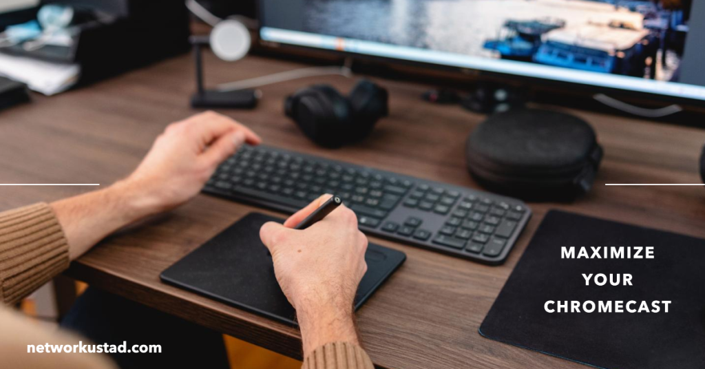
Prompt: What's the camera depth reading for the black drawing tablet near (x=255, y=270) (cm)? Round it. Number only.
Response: 118

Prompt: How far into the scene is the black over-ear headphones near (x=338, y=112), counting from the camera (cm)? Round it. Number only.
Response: 144

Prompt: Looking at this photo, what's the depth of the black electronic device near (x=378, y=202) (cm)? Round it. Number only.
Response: 129

